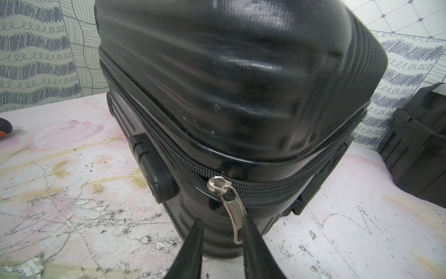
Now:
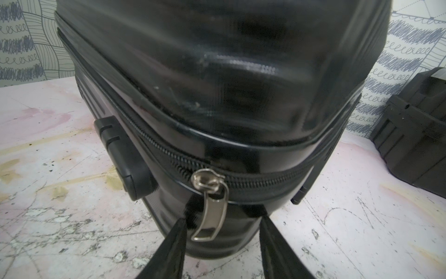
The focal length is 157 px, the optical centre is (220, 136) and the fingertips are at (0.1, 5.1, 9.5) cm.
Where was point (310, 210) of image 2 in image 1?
[309, 214]
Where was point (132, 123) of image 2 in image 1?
[164, 141]
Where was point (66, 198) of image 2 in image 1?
[103, 192]
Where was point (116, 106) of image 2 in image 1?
[150, 127]
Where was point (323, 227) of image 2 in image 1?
[321, 230]
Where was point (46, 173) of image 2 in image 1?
[87, 172]
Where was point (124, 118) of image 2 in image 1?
[155, 136]
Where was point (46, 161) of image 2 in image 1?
[87, 163]
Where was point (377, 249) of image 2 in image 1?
[373, 252]
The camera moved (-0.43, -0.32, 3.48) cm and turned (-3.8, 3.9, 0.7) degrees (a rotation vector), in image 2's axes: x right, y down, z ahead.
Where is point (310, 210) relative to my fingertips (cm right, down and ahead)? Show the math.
Same point in image 1: (309, 214)
Lens distortion: small
With the camera's turn undone = (309, 214) rotated by (3.8, -3.9, -0.7) degrees = (294, 198)
Disparity in x = 294 - 310 = -16 px
Pixels from centre = 294 - 220 = 74 px
Depth = (focal length · move right - pixels from centre · move ahead) / disparity = (157 · (-0.43) - 74 · 3.48) / (-16) = (-67.51 - 257.52) / (-16) = -325.03 / (-16) = 20.3 cm
Right of the camera ≈ 11.6 cm
Down from the camera ≈ 9.0 cm
From the fingertips = (right, down, depth) - fingertips = (11.6, 9.0, 20.3) - (0.1, 5.1, 9.5) = (11.5, 3.9, 10.8) cm
Between the fingers? no
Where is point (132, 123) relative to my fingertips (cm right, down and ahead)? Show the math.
Same point in image 1: (164, 141)
Lens distortion: small
With the camera's turn undone = (164, 141) rotated by (3.8, -3.9, -0.7) degrees = (152, 131)
Disparity in x = 152 - 132 = 20 px
Pixels from centre = 152 - 220 = -68 px
Depth = (focal length · move right - pixels from centre · move ahead) / disparity = (157 · (-0.43) - (-68) · 3.48) / 20 = (-67.51 - (-236.64)) / 20 = 169.13 / 20 = 8.5 cm
Right of the camera = (x - centre x) · depth / focal length = (132 - 220) · 8.5 / 157 = -4.8 cm
Down from the camera = (y - centre y) · depth / focal length = (123 - 136) · 8.5 / 157 = -0.7 cm
From the fingertips = (right, down, depth) - fingertips = (-4.8, -0.7, 8.5) - (0.1, 5.1, 9.5) = (-4.9, -5.8, -1.0) cm
Between the fingers? no
